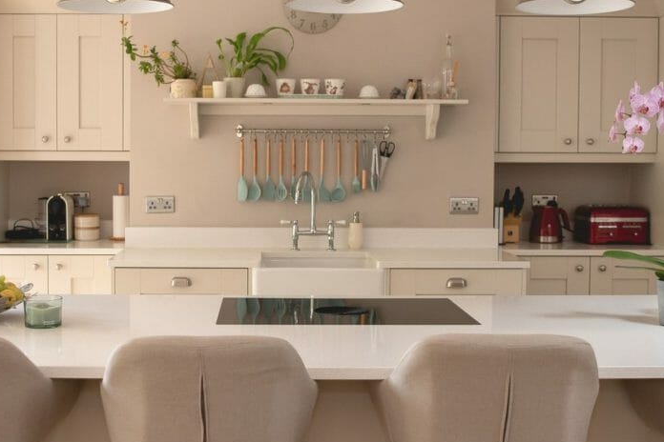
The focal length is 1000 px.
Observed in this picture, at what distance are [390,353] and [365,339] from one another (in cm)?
18

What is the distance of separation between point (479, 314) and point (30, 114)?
2.97 metres

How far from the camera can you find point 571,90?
4837 millimetres

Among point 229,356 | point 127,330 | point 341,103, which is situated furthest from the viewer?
point 341,103

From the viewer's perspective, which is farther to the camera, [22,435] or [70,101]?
[70,101]

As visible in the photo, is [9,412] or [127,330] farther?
[127,330]

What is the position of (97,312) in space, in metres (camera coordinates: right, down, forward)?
(-0.65, 0.26, 2.81)

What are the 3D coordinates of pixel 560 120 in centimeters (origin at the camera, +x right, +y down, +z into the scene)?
(111, -49, 485)

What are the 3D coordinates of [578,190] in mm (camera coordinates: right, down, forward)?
(1309, -165, 5288)

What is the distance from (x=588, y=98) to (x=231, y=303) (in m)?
2.57

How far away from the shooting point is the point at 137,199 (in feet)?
15.8

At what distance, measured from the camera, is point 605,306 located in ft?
9.59

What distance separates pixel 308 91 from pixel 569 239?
162 cm

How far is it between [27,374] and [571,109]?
3.44m

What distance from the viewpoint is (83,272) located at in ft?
15.6

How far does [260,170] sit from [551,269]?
57.3 inches

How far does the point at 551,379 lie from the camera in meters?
1.92

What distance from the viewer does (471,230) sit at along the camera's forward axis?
15.7 ft

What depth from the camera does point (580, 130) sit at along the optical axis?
4.85 meters

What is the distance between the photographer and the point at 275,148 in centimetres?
480

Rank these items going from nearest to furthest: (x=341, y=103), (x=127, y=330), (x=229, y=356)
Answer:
(x=229, y=356), (x=127, y=330), (x=341, y=103)

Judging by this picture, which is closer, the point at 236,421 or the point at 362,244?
the point at 236,421

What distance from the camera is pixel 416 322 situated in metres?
2.66
